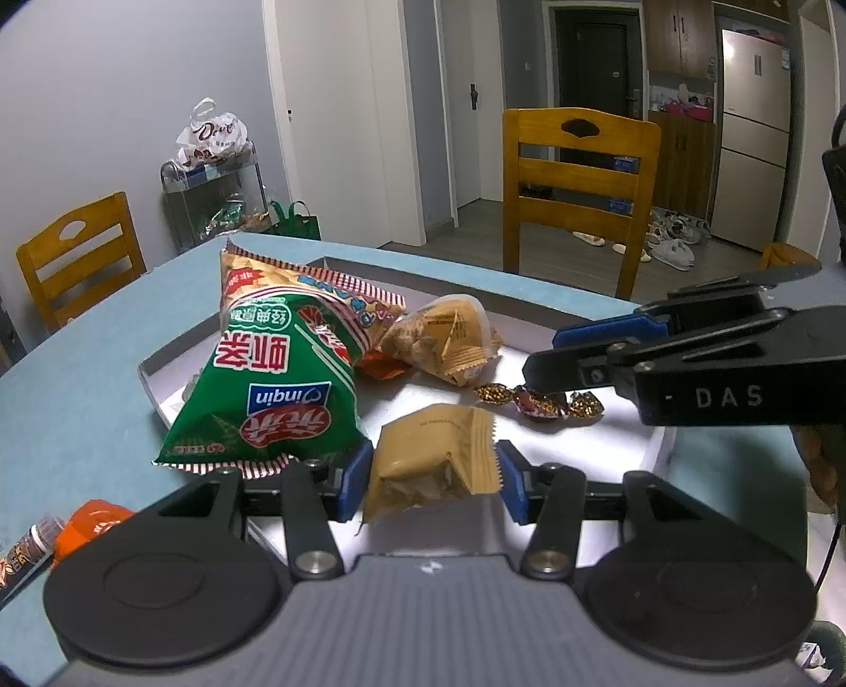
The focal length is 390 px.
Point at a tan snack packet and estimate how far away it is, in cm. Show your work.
Location: (433, 454)
Opposite edges: (371, 469), (493, 442)
Size in pixels = sqrt((493 - 371)**2 + (469 - 442)**2) = 125 px
True size ~ 4.5 cm
Depth = focal length * true size / size in pixels = 390 * 4.5 / 125 = 14.0 cm
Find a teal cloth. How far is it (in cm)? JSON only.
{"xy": [112, 433], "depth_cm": 22.1}
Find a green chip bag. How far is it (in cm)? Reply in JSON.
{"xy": [274, 392], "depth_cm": 15.0}
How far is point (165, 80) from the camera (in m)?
0.936
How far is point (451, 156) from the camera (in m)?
2.523
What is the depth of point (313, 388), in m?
0.156
